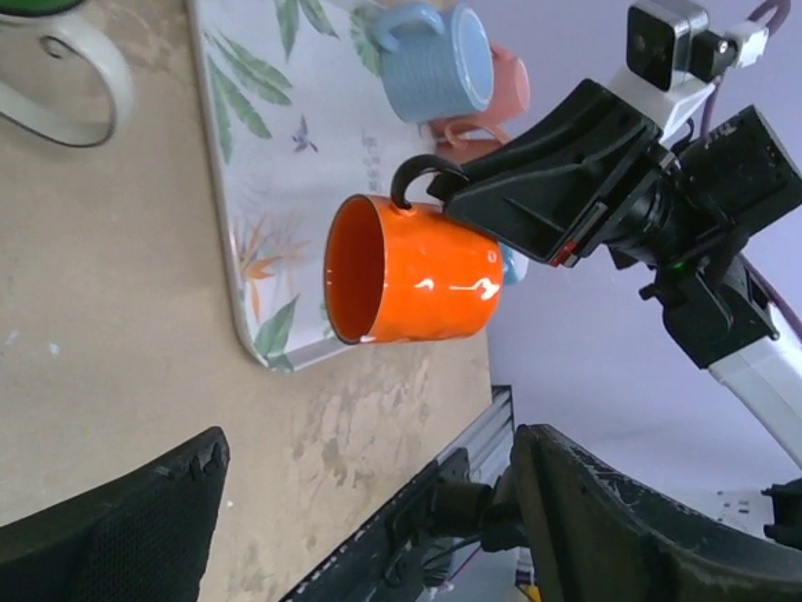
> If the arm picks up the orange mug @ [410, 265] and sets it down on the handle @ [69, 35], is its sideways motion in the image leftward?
Yes
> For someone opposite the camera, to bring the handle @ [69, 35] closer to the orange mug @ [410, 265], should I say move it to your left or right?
Left
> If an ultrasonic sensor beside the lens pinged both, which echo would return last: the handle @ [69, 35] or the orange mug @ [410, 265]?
The orange mug
